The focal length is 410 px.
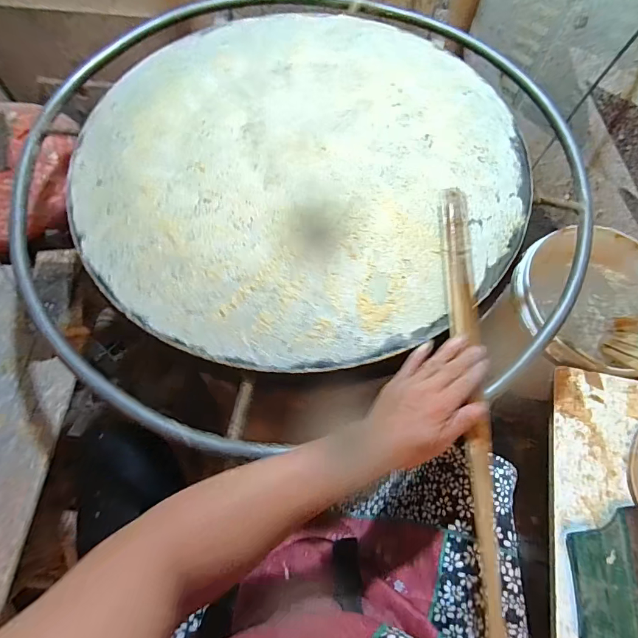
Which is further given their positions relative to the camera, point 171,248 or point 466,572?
point 171,248

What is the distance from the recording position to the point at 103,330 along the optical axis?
120.5 cm

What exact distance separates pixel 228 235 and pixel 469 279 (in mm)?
310

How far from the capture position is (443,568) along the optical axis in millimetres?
454

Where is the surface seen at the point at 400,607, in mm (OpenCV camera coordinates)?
(88, 306, 439)

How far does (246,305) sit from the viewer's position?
0.500 meters

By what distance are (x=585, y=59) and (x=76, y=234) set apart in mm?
905

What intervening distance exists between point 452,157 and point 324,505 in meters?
0.489

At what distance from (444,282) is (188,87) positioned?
0.494 metres

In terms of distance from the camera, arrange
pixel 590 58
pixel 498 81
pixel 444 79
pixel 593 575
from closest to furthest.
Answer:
pixel 593 575, pixel 444 79, pixel 590 58, pixel 498 81

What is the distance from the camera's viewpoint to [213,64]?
0.664 m

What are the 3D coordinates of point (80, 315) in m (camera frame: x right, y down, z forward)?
(-0.378, -0.006, 0.685)

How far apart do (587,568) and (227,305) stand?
1.864ft

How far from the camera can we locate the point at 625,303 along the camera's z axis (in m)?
0.750

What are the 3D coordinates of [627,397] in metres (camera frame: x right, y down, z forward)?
(0.482, 0.122, 0.611)

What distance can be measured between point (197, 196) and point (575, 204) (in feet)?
1.750

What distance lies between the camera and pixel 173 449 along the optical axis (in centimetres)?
67.3

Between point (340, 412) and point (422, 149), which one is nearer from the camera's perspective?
point (422, 149)

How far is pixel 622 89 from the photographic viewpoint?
0.695m

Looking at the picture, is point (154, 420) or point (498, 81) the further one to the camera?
point (498, 81)

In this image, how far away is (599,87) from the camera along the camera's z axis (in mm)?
721

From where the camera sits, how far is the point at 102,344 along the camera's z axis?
121.1cm

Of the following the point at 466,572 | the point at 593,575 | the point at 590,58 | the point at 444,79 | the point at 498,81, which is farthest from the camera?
the point at 498,81
